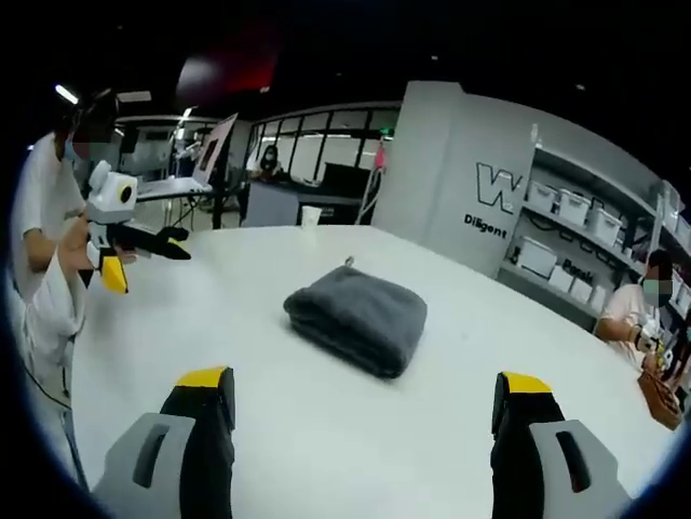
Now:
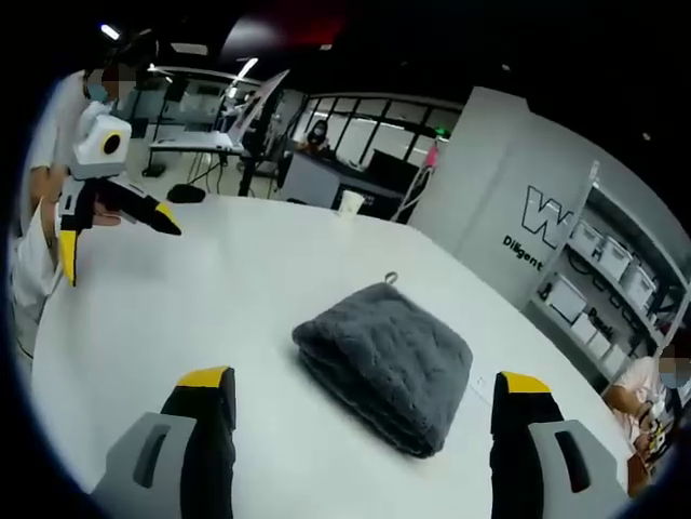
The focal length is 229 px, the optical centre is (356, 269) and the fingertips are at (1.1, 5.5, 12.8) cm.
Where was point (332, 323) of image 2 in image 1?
[309, 291]
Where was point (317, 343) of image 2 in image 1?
[301, 305]
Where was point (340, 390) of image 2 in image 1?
[324, 335]
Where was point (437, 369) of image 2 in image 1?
[394, 312]
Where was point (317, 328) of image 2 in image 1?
[298, 296]
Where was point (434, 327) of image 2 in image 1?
[387, 287]
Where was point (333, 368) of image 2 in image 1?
[315, 320]
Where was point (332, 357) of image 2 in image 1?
[313, 312]
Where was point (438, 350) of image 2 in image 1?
[394, 301]
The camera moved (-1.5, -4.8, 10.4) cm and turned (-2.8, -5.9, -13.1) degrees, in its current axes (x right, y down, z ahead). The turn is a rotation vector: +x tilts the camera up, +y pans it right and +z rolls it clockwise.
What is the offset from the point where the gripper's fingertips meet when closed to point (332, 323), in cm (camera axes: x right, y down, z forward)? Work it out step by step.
Match in image 1: (309, 291)
Lens distortion: small
Corrected for the turn = (309, 291) rotated by (2.8, 5.9, 13.1) degrees = (331, 271)
Shift in y = 271 - 323 = -52 px
Pixels from centre = 271 - 269 = 2 px
Depth = (focal length * move down - pixels from centre * move ahead) / shift = (229 * (-4.8) - 2 * 10.4) / (-52) = (-1099.2 - 20.8) / (-52) = -1120 / (-52) = 21.5 cm
Right of the camera: about -2.4 cm
Down from the camera: about 5.3 cm
Offset = (right, down, depth) - fingertips = (-2.4, 5.3, 21.5) - (1.1, 5.5, 12.8) = (-3.5, -0.2, 8.7) cm
If I closed now, would that point be between the fingertips? no
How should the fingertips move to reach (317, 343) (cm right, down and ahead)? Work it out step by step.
Match in image 1: (301, 305)
Lens distortion: small
Corrected for the turn = (301, 305) rotated by (2.8, 5.9, 13.1) degrees = (320, 283)
Shift in y = 283 - 343 = -60 px
Pixels from centre = 283 - 269 = 14 px
Depth = (focal length * move down - pixels from centre * move ahead) / shift = (229 * (-4.8) - 14 * 10.4) / (-60) = (-1099.2 - 145.6) / (-60) = -1244.8 / (-60) = 20.7 cm
Right of the camera: about -3.7 cm
Down from the camera: about 7.1 cm
Offset = (right, down, depth) - fingertips = (-3.7, 7.1, 20.7) - (1.1, 5.5, 12.8) = (-4.8, 1.6, 7.9) cm
If I closed now, would that point be between the fingertips? no
